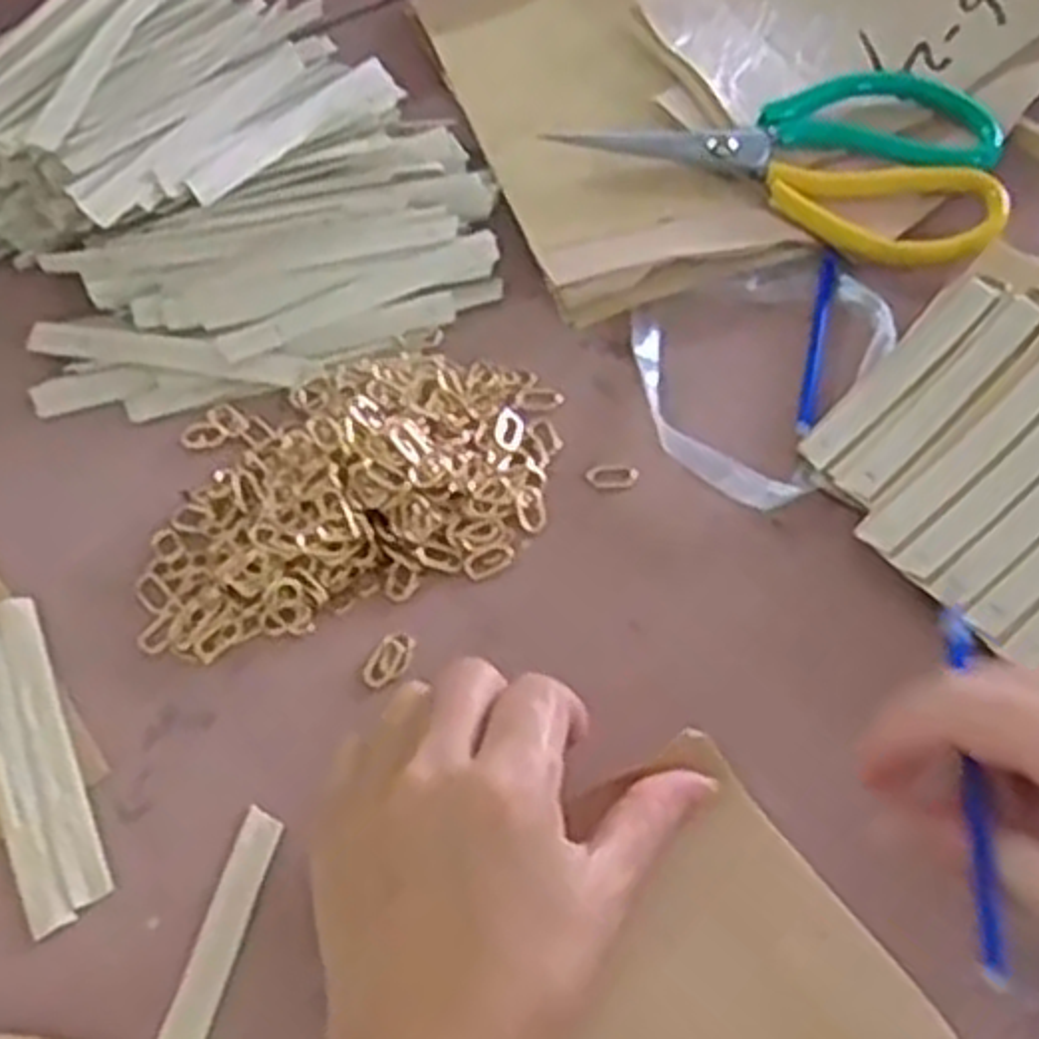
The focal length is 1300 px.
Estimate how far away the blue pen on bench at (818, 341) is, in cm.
51.5
